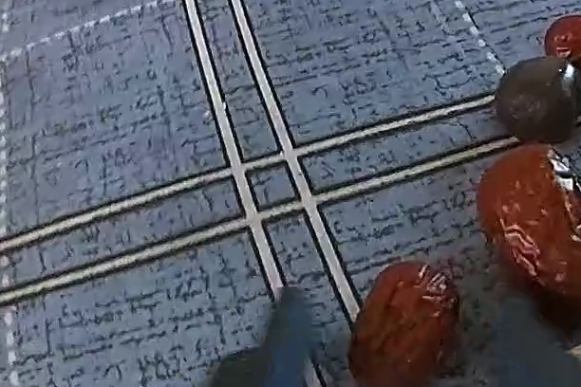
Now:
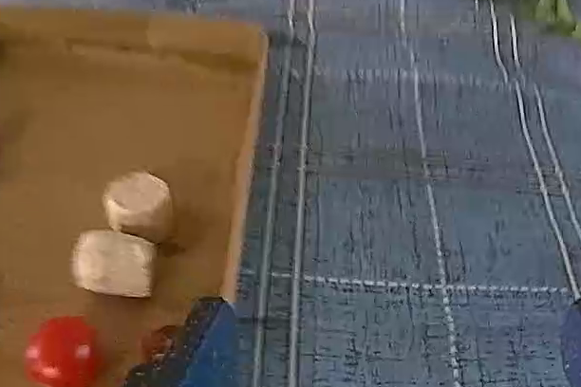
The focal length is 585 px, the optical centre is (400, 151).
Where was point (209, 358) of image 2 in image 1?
on the gripper
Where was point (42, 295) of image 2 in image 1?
out of view
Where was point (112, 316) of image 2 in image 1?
out of view
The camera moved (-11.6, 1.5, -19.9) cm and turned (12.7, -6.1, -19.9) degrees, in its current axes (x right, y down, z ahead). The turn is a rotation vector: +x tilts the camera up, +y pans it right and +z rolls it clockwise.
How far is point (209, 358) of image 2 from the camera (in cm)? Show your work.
Match in image 1: it moves with the camera, so can't triangulate
Depth by eye ≈ 10.4 cm
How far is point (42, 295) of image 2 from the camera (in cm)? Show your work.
Match in image 1: out of view, so can't triangulate
Depth by eye ≈ 21.2 cm
